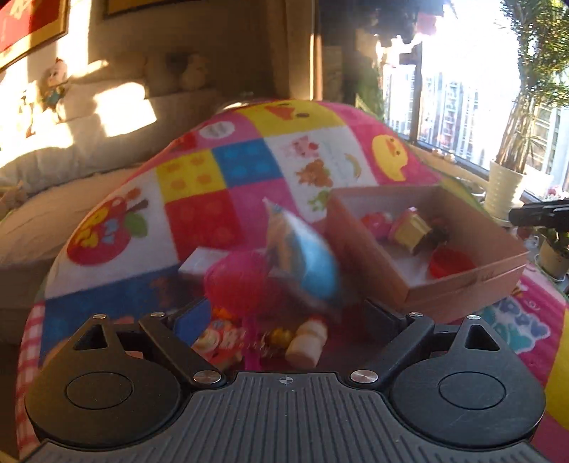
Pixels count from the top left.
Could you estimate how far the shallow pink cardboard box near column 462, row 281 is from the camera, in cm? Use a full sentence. The z-distance from the camera to the shallow pink cardboard box near column 462, row 281 is 19.4 cm.
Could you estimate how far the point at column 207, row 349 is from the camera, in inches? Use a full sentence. The camera sees the point at column 207, row 349 at a depth of 7.5 in.
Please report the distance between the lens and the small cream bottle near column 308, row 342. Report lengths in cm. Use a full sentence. The small cream bottle near column 308, row 342 has a depth from the camera of 19.7 cm.
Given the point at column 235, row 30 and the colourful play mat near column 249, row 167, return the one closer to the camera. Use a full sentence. Checking the point at column 235, row 30 against the colourful play mat near column 249, row 167, the one with less depth is the colourful play mat near column 249, row 167.
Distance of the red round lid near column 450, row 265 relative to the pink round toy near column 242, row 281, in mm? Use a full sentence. The pink round toy near column 242, row 281 and the red round lid near column 450, row 265 sit about 257 mm from each other.
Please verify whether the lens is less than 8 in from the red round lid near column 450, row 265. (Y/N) N
